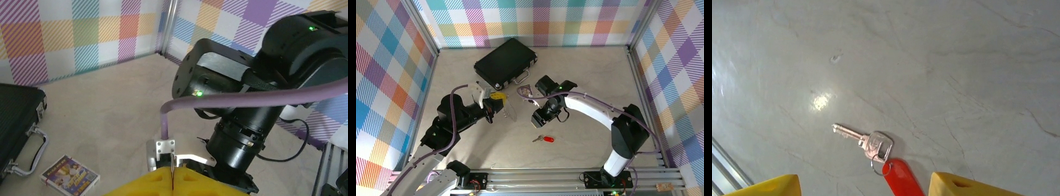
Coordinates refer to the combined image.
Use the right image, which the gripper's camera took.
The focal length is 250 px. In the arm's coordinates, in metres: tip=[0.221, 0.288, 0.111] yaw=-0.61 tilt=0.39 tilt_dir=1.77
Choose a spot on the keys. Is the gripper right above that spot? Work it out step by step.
Keys: at (878, 157)
Going straight down, the gripper lands at: (901, 117)
Error right in the picture ≈ -0.018 m
Error up in the picture ≈ -0.036 m
Picture right, in the arm's axes = (cos(yaw), sin(yaw)) = (cos(-0.61), sin(-0.61)) = (0.820, -0.573)
Picture up, in the arm's axes = (-sin(yaw), cos(yaw)) = (0.573, 0.820)
Move = error right × picture right + error up × picture up = -0.018 × (0.820, -0.573) + (-0.036) × (0.573, 0.820) = (-0.035, -0.019) m
Goal = tip + move = (0.221, 0.288) + (-0.035, -0.019) = (0.186, 0.269) m
Distance to move = √((-0.035)² + (-0.019)²) = 0.040 m
Lined up (within 0.02 m)? 0.040 ≥ 0.02, so no
